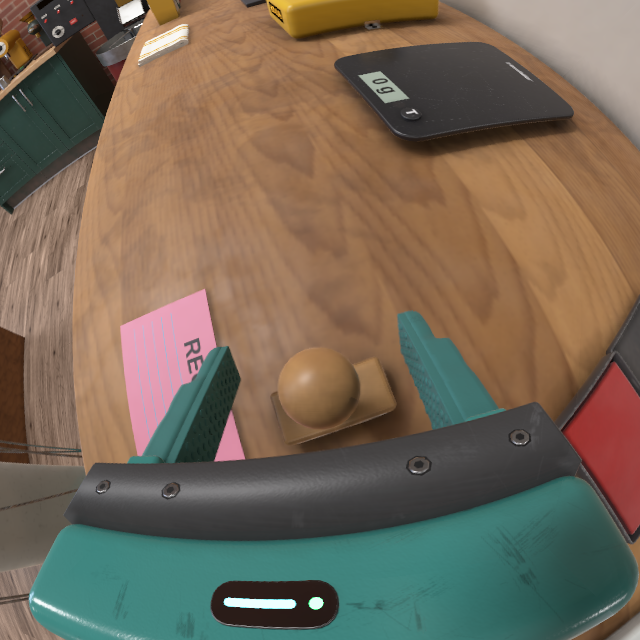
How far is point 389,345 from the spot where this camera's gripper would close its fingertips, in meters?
0.057

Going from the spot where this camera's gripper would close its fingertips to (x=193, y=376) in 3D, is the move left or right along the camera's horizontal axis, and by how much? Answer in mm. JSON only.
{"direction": "left", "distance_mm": 78}

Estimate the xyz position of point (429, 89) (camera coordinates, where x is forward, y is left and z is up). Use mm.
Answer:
(245, -102, 214)

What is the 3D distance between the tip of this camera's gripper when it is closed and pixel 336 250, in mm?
88

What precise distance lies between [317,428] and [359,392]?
0.067 ft

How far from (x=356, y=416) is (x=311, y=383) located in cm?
6.2

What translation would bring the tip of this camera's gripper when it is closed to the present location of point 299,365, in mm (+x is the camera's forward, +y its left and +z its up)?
(-35, 5, -3)

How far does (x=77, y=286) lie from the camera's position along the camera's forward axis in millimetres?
245

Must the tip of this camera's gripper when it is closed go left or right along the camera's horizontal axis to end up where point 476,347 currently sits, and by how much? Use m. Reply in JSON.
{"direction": "right", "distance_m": 0.095}

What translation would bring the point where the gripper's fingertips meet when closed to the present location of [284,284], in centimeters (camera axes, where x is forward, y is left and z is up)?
(6.1, 2.1, 3.6)

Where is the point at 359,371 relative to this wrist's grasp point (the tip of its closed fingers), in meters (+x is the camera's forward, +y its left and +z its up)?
(0.018, -0.023, -0.014)

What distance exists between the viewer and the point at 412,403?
0.578ft

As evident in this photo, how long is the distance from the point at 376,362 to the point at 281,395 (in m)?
0.069

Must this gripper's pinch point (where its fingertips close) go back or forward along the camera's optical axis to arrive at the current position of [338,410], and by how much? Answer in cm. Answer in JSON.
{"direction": "back", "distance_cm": 4.0}

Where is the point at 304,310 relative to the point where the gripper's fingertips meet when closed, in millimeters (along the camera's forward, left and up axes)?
(53, 7, 19)

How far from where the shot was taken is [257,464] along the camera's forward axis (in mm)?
63

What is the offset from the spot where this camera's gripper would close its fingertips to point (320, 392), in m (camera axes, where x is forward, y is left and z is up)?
(-0.042, -0.002, -0.011)

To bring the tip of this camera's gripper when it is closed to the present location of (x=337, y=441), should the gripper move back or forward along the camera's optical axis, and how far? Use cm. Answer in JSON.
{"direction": "forward", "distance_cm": 2.3}

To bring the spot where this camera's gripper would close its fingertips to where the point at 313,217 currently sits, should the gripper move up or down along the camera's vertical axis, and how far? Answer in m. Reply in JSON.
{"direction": "up", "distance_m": 0.086}

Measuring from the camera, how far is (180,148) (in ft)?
0.939
